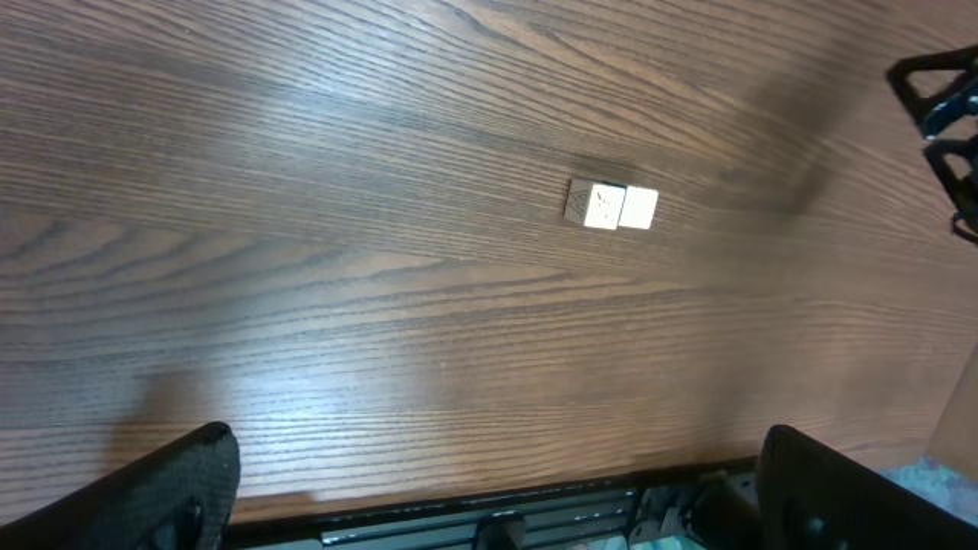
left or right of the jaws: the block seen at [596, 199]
The answer is right.
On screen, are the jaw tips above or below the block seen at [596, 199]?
The jaw tips appear below the block seen at [596, 199] in the image.
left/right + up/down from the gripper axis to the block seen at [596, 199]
The gripper should go 7.5 cm right and 3.3 cm down.
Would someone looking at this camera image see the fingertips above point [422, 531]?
Yes.
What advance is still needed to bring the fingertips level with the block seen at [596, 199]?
Estimated 26.8 cm.
